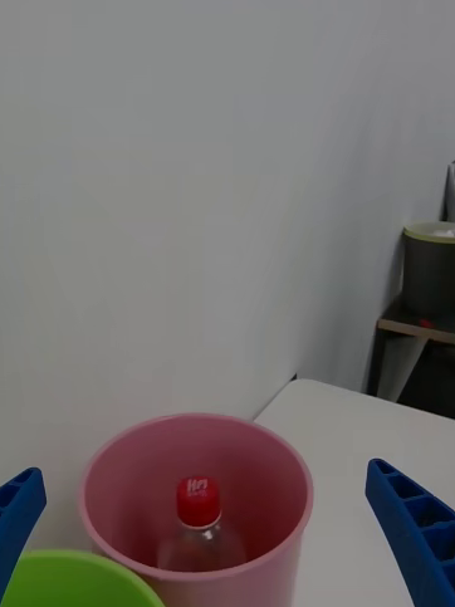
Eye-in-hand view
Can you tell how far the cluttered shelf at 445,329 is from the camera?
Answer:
1424 mm
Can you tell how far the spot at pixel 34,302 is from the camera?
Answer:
373 mm
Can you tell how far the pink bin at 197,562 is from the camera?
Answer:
336 mm
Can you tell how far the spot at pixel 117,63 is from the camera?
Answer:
403 mm
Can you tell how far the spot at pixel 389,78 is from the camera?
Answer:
1063 mm
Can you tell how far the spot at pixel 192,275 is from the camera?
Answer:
558 mm
